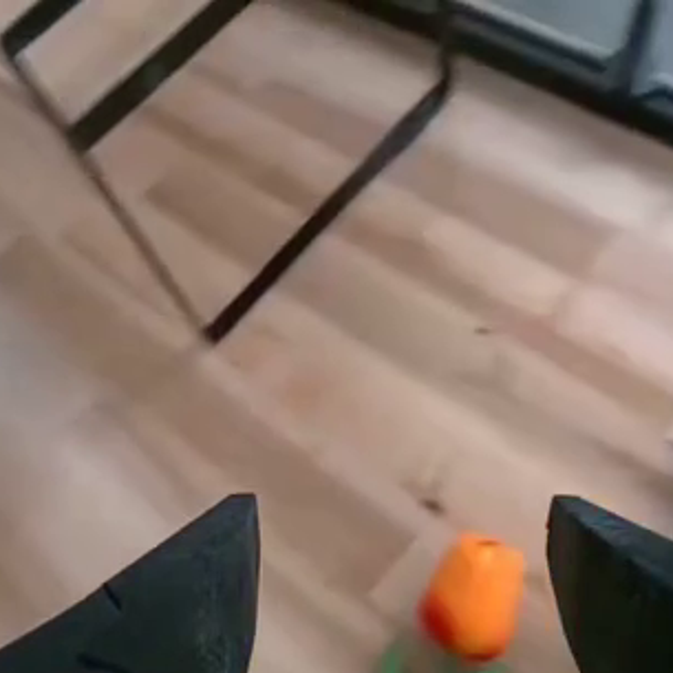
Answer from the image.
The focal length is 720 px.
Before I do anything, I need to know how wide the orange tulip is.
3.6 centimetres
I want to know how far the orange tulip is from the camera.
26.3 centimetres
